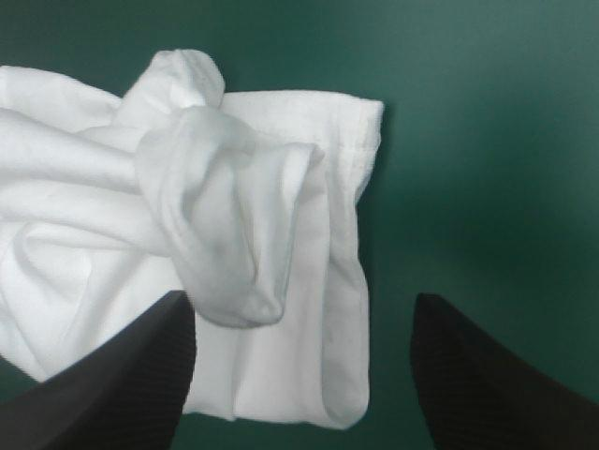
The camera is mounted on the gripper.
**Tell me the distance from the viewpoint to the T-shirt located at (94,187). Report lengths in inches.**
6.7

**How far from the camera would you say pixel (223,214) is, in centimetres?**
12.4

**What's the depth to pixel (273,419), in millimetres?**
189

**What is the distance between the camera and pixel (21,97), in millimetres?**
222

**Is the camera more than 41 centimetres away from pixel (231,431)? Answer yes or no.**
No

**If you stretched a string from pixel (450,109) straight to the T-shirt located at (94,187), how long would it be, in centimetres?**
12.9

